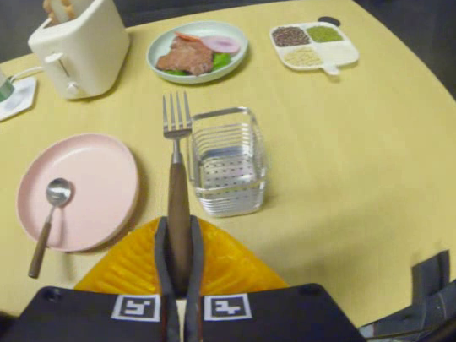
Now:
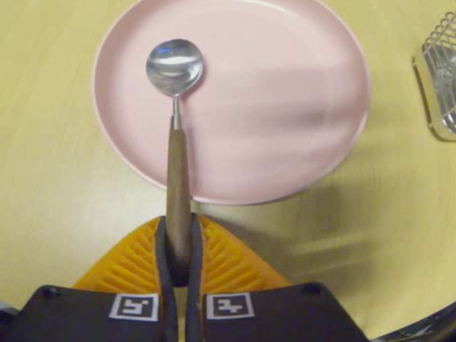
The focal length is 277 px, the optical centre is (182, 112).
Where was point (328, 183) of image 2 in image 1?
hidden
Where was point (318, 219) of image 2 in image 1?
hidden
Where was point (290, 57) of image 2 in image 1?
[112, 181]
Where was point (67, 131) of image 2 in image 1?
[15, 227]
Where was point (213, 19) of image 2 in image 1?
[77, 161]
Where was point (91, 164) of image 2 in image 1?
[25, 242]
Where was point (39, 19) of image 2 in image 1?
out of view
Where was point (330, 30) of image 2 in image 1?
[131, 161]
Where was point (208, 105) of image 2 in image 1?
[71, 212]
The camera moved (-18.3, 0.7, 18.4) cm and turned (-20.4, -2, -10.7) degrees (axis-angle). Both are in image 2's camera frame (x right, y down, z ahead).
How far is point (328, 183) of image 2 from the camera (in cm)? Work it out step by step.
Match in image 1: hidden, so can't triangulate
Estimated depth ≈ 16.7 cm
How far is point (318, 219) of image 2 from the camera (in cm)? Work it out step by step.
Match in image 1: hidden, so can't triangulate
Estimated depth ≈ 15.6 cm
